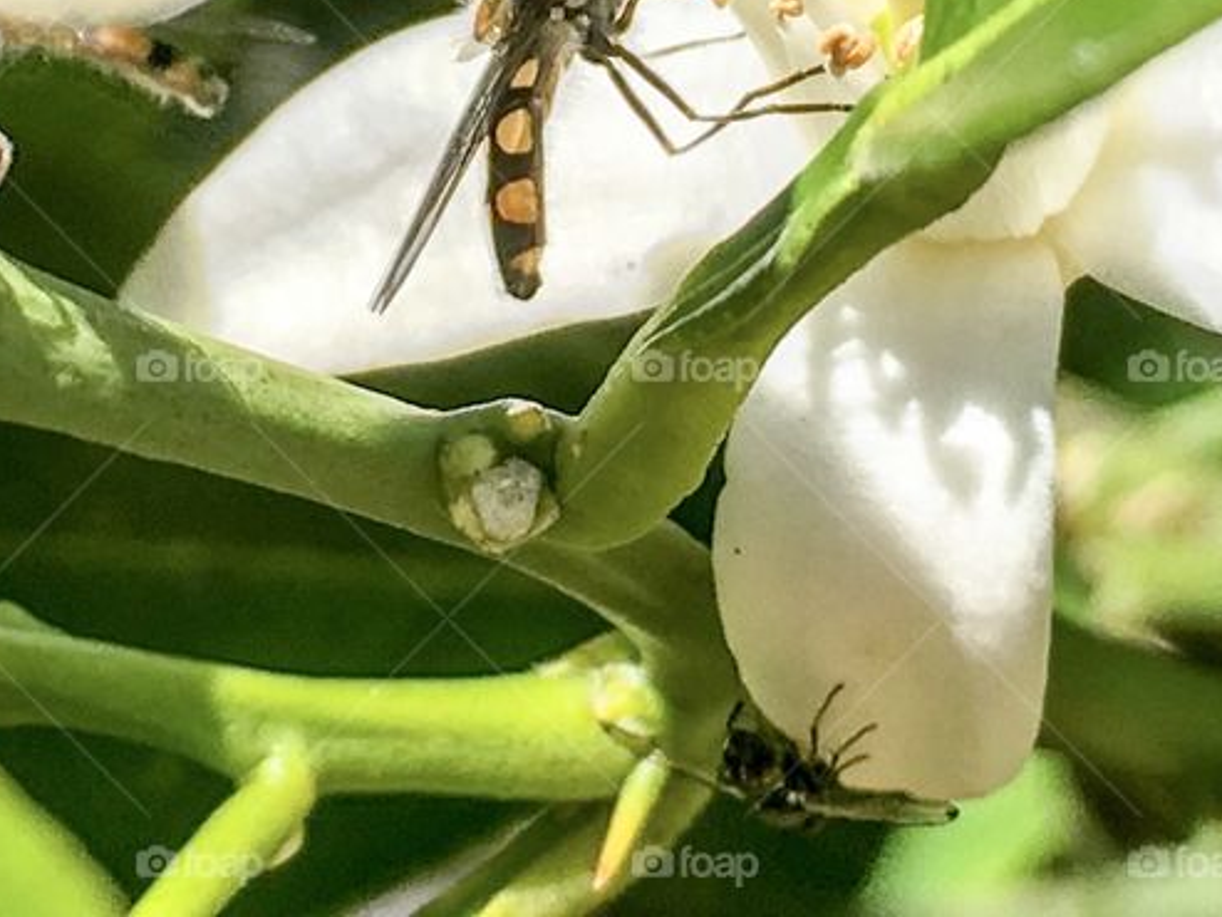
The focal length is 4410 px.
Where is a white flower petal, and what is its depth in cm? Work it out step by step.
Pixel: (378, 164)
Edge pixels: (130, 278), (789, 130)
Size in pixels = √((789 - 130)² + (278 - 130)²) = 675 px
Real size ≈ 1.2 cm
Distance = focal length × real size / size in pixels = 4410 × 1.2 / 675 = 7.8 cm
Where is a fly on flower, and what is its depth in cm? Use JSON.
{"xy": [578, 16], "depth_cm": 8.0}
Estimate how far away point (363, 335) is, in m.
0.078
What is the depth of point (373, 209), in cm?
7.9
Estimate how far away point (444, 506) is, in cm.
6.8
